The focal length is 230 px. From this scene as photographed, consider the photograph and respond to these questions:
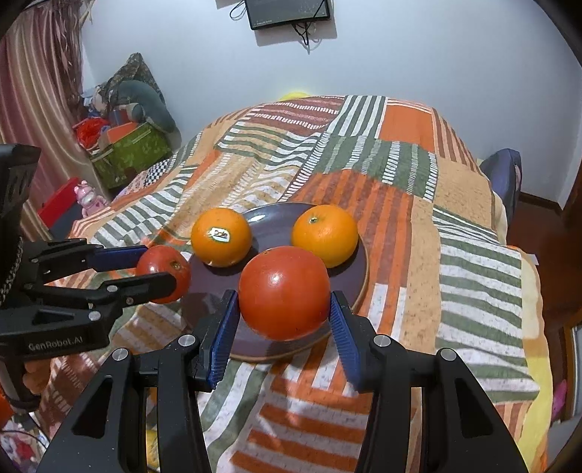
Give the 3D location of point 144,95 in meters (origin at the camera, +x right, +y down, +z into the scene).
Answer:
(-0.930, -0.920, 1.061)

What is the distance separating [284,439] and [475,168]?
511mm

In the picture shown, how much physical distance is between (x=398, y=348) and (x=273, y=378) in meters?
0.118

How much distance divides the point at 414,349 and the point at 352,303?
0.064 m

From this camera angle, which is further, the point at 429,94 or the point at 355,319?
the point at 429,94

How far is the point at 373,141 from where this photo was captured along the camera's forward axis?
37.3cm

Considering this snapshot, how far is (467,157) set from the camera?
0.340 meters

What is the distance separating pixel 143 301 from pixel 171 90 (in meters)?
1.602

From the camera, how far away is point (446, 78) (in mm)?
763

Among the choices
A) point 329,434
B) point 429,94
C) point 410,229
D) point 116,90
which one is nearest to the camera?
point 329,434

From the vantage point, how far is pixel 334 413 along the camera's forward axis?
127 millimetres

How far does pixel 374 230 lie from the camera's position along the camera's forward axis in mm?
253

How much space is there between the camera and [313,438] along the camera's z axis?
11.6 cm

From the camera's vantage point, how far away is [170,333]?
195 millimetres

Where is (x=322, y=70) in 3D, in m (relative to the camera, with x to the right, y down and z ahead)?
(0.170, -0.847, 0.952)

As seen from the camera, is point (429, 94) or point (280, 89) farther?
point (280, 89)

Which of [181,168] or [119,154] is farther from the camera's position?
[119,154]

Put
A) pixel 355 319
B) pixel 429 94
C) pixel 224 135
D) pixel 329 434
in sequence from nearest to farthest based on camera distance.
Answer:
pixel 355 319 → pixel 329 434 → pixel 224 135 → pixel 429 94

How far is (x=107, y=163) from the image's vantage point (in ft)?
3.620

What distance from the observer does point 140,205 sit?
378 mm

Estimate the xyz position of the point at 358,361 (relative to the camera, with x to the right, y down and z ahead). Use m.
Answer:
(0.023, 0.042, 0.067)

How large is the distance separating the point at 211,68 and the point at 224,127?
3.243 feet

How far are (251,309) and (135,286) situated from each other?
0.080m
